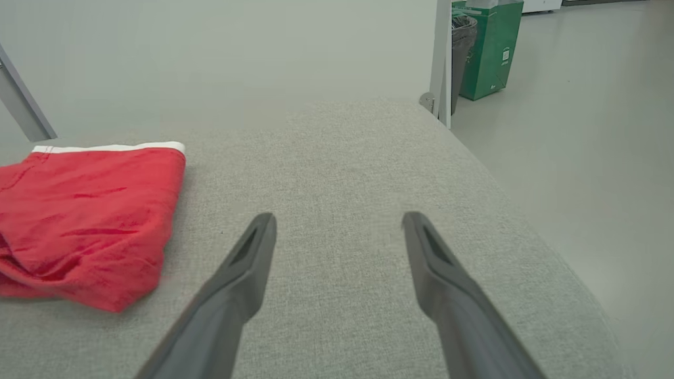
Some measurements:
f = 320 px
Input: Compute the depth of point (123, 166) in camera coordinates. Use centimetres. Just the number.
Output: 27
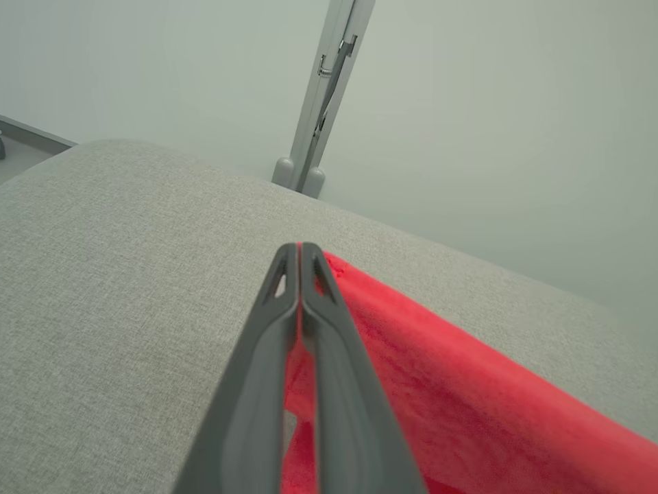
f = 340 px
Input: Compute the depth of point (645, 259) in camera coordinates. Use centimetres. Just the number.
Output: 68
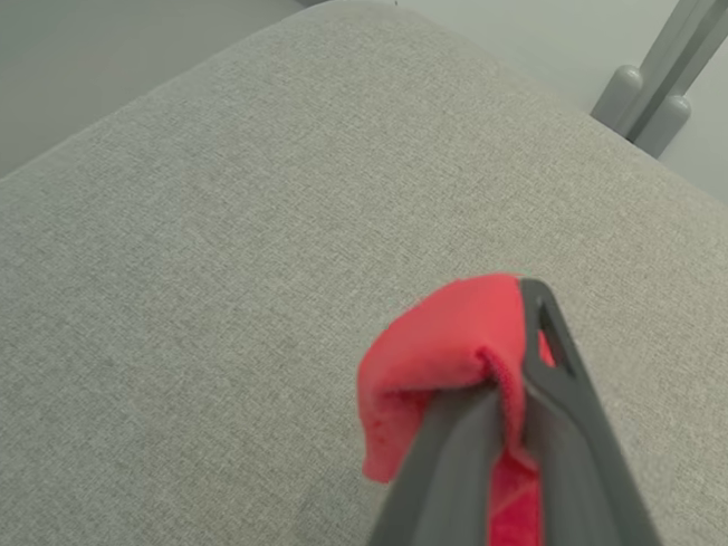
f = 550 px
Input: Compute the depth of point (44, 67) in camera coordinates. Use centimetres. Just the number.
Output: 84
